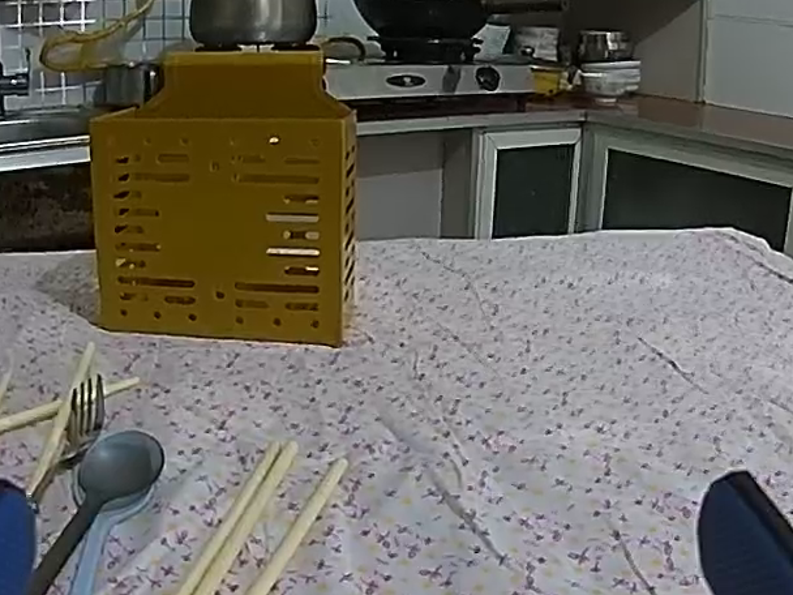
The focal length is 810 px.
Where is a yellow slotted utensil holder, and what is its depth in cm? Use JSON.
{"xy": [227, 221], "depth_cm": 45.4}
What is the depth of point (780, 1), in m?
1.785
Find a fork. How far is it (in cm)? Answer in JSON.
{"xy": [84, 409], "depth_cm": 36.1}
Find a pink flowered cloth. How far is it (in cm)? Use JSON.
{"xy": [557, 563], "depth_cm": 26.7}
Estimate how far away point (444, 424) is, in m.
0.365
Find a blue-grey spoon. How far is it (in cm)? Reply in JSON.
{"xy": [97, 549], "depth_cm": 26.5}
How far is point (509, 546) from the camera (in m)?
0.276
